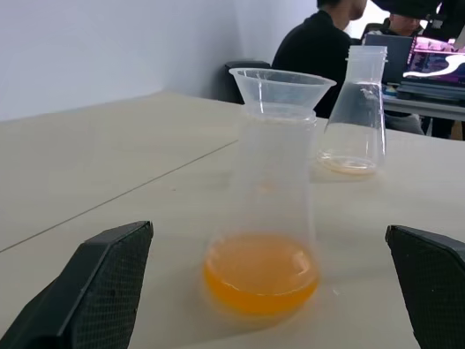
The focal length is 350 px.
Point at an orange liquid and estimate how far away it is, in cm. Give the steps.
Position in the image: (255, 286)
Opposite edges: (204, 274), (318, 274)
Apparent span = 318 − 204 = 114 px
True span ≈ 7.9 cm
Distance from the camera = focal length × true span / apparent span = 350 × 7.9 / 114 = 24.3 cm
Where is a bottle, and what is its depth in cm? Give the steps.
Position in the image: (343, 152)
Opposite edges: (346, 173), (378, 46)
Apparent span = √((378 − 346)² + (173 − 46)²) = 131 px
True span ≈ 15.6 cm
Distance from the camera = focal length × true span / apparent span = 350 × 15.6 / 131 = 41.7 cm
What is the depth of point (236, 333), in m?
0.209
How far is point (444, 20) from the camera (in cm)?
27.6
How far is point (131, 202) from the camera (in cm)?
36.0
